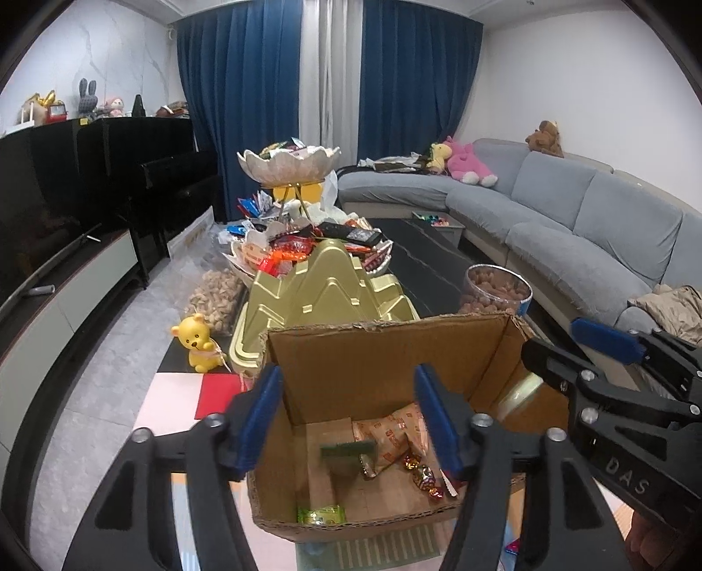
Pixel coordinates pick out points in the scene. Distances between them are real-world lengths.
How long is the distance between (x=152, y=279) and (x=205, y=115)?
62.93 inches

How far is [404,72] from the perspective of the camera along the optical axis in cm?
183.6

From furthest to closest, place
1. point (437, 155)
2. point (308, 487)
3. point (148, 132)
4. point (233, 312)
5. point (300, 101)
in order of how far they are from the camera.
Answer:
point (437, 155) → point (300, 101) → point (148, 132) → point (233, 312) → point (308, 487)

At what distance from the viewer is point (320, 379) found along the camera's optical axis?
238 millimetres

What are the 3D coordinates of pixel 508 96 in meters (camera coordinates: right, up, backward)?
(1.529, 1.924, -1.679)

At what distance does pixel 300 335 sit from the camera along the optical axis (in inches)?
8.21

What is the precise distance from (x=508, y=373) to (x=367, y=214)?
1.685m

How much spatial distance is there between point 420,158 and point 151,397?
90.74 inches

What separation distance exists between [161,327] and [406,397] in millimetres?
1211

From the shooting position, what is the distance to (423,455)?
0.778 feet

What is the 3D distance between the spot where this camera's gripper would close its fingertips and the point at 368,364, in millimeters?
108

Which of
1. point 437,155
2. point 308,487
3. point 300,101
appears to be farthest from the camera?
point 437,155

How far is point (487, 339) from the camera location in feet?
0.791

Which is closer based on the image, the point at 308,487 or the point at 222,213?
the point at 308,487

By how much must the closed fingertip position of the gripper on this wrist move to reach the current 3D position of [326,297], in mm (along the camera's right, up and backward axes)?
(-19, 36, -111)

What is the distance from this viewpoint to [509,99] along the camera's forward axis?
5.491 feet

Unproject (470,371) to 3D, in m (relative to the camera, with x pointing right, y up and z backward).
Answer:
(0.135, -0.080, -0.268)

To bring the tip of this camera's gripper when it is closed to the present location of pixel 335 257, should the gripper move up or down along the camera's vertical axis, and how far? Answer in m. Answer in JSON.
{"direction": "up", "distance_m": 0.072}

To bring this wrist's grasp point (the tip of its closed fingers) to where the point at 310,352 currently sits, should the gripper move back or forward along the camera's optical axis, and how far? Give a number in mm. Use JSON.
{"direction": "forward", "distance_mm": 87}

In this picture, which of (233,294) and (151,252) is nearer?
(233,294)

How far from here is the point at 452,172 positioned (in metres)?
2.050

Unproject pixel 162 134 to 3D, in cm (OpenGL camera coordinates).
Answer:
(-146.1, 129.5, -145.3)

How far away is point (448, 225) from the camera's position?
157.3 centimetres

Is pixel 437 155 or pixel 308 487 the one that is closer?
pixel 308 487

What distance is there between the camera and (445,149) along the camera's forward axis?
2.098 metres

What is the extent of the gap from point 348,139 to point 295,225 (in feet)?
6.942

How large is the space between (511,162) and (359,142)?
4.504 ft
